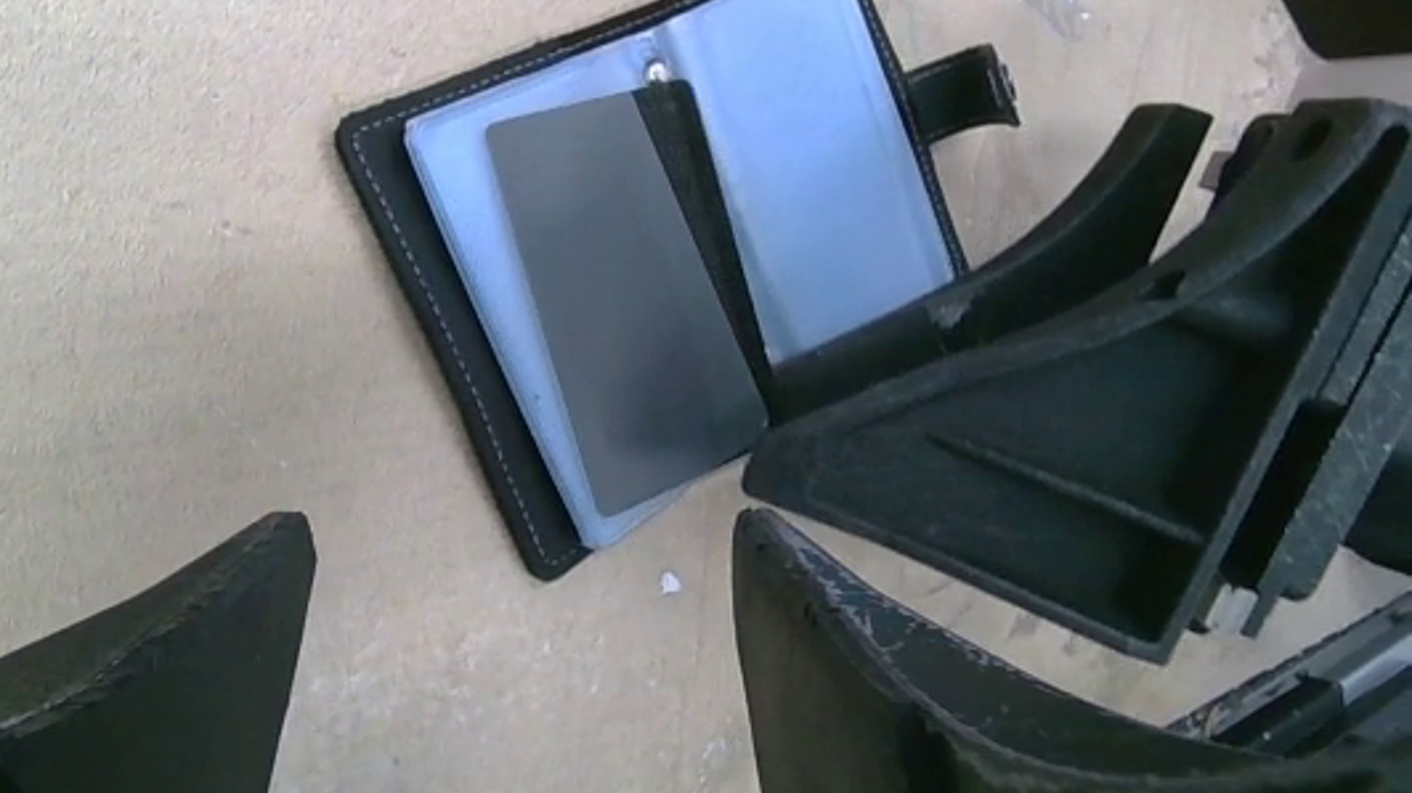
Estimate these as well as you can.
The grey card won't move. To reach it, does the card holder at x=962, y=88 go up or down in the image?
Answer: Down.
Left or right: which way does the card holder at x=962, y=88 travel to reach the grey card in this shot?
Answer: Left.
